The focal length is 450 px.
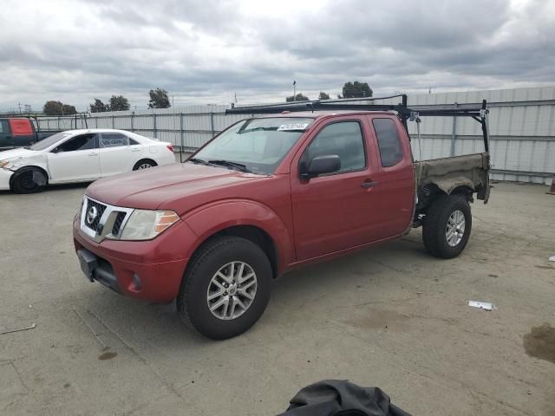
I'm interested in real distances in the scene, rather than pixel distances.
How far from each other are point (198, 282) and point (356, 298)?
1.79 meters

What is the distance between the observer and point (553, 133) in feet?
36.5

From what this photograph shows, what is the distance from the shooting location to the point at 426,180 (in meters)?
5.29

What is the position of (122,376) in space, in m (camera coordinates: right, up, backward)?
(-1.08, -1.17, -3.11)

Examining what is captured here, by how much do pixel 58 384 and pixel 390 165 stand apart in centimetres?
357

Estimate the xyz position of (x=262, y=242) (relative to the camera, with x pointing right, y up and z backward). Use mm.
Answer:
(-132, -299, -3900)

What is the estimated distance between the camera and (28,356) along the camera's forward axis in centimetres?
337

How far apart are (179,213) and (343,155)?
1.85 meters

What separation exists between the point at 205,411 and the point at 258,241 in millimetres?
1516

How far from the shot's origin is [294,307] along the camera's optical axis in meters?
4.23

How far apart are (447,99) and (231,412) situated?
12350 mm

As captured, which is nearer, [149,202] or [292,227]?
[149,202]

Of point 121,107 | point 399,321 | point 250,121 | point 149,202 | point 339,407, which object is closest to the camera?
point 339,407

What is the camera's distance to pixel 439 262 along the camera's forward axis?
5516 millimetres

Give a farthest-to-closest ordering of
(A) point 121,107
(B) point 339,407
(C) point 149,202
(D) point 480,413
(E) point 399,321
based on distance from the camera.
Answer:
(A) point 121,107 → (E) point 399,321 → (C) point 149,202 → (D) point 480,413 → (B) point 339,407

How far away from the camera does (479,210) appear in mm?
8500

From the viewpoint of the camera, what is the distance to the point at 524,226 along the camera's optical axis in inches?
286

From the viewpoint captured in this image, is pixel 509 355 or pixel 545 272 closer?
pixel 509 355

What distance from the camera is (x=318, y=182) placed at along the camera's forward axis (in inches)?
161

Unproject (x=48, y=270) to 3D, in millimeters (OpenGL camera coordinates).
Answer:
(-2682, -735, -5227)

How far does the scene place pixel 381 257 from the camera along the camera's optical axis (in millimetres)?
5684

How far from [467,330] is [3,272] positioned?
498cm

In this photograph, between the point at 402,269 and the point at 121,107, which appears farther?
the point at 121,107
